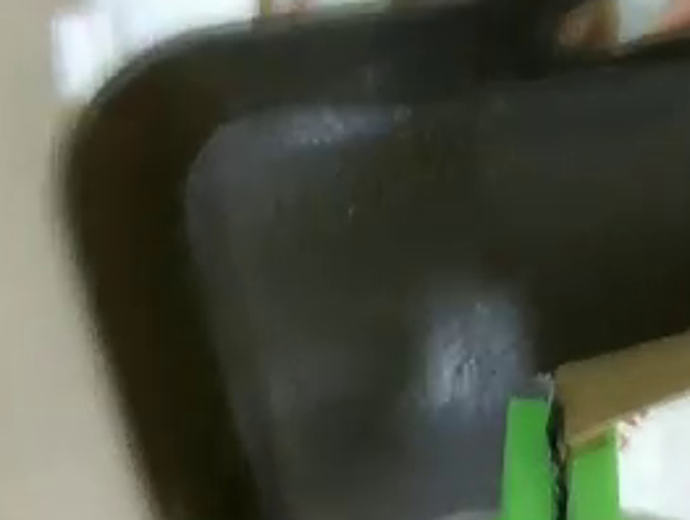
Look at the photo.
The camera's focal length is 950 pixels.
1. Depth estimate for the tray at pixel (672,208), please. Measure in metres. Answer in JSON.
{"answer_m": 0.212}
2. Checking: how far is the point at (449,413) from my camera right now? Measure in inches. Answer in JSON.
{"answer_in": 8.4}
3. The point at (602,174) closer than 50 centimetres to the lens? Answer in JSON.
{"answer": true}
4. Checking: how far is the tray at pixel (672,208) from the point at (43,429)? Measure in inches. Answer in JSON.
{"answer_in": 13.7}
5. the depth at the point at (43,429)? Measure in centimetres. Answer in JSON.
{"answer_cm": 45.8}
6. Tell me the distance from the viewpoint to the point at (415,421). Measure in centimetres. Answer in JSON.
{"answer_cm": 20.9}
